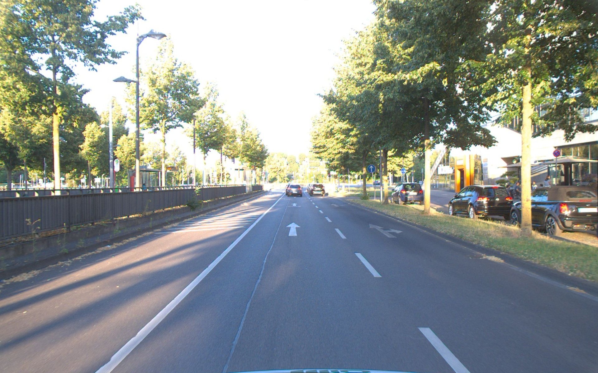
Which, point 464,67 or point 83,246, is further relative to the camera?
point 464,67

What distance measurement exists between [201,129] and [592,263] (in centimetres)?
2542

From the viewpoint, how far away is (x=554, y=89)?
578 inches

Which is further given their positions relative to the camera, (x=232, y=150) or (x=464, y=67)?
(x=232, y=150)

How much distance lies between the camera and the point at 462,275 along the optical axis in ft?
29.9

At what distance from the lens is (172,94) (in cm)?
2173

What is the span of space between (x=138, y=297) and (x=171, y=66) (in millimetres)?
15791

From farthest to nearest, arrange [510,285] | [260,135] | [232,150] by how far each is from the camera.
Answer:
[260,135] → [232,150] → [510,285]

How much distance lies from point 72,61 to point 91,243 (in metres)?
4.23

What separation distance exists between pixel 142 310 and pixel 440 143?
1837 centimetres

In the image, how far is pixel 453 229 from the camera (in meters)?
15.7

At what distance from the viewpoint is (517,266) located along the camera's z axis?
10.0m

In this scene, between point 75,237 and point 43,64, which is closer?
point 43,64

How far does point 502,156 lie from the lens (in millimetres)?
45905

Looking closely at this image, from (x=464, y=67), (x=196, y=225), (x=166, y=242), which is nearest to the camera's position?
(x=464, y=67)

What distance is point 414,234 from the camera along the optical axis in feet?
53.3

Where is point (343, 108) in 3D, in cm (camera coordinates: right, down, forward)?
(174, -319, 2225)

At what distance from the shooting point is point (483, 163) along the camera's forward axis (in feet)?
159

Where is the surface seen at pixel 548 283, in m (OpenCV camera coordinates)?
(4.11, 1.60, 8.44)

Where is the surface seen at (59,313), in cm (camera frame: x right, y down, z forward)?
(-303, 154, 624)

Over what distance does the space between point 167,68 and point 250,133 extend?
31.4 m

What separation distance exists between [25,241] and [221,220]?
39.3 feet

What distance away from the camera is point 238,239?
14.5m
